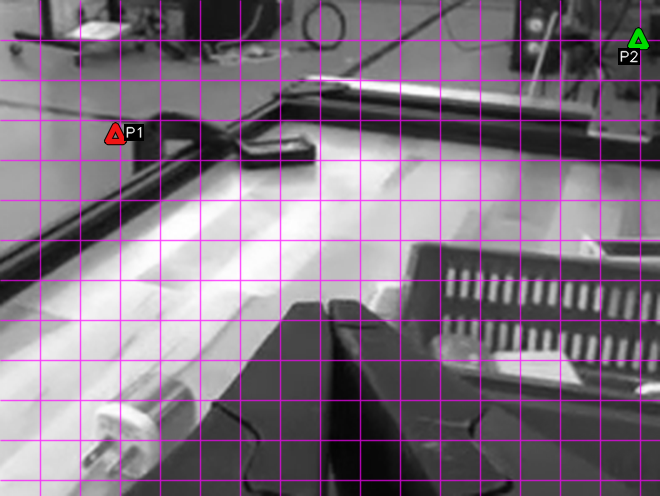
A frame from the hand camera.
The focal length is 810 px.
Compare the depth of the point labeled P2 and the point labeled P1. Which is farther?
the point labeled P1

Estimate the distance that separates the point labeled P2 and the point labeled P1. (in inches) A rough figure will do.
110 inches

